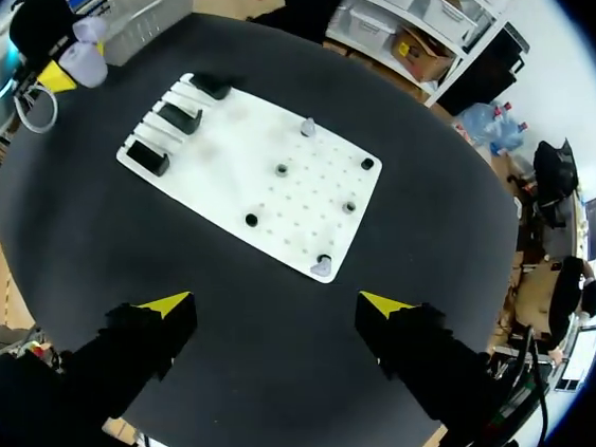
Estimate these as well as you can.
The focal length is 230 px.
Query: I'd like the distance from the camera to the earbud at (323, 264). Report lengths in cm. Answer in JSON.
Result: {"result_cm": 18.9}
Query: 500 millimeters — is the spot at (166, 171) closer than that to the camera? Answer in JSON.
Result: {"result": true}
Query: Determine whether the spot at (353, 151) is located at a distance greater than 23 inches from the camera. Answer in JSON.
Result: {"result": false}
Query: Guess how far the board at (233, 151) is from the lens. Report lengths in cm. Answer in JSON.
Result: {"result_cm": 22.7}
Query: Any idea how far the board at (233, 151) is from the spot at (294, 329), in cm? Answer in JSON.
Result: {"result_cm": 19.8}
